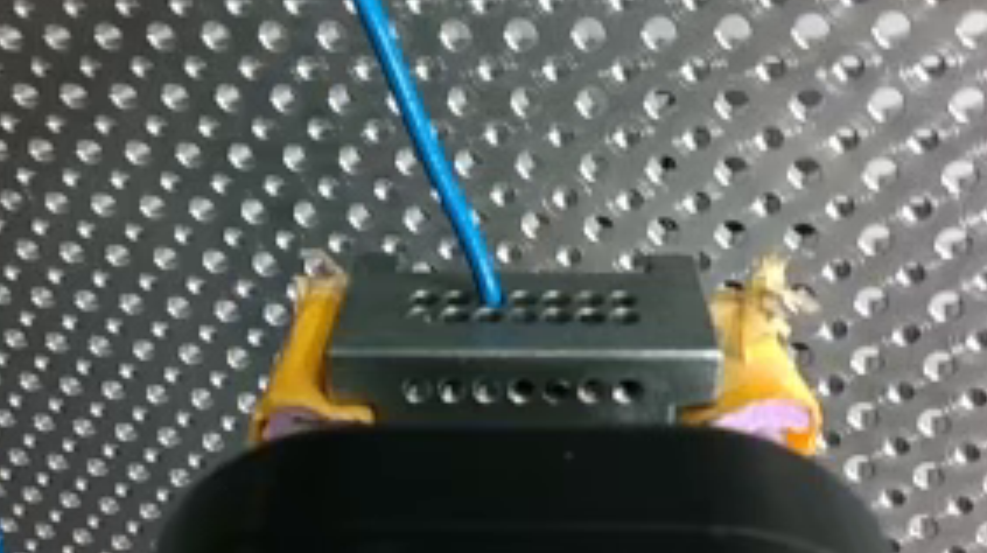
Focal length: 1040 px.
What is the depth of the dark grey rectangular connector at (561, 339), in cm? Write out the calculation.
Real size ~ 4.3 cm
Edge pixels: (334, 339), (715, 339)
Size in the image = 715 - 334 = 381 px
Distance = focal length * real size / size in the image = 1040 * 4.3 / 381 = 11.7 cm
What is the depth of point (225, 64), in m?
0.335
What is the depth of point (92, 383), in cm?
41.8
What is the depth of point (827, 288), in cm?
30.9
